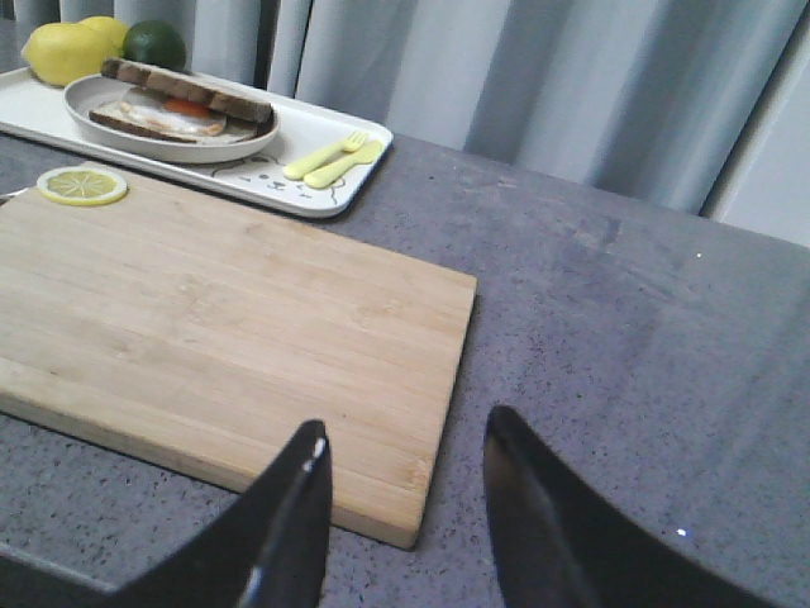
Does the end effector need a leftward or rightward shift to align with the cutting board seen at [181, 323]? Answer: Left.
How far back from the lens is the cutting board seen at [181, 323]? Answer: 0.360 meters.
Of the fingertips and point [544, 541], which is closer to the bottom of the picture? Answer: Point [544, 541].
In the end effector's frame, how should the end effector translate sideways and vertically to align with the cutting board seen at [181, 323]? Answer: 0.131 meters left, 0.074 meters down.
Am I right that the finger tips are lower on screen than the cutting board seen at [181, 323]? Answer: Yes.
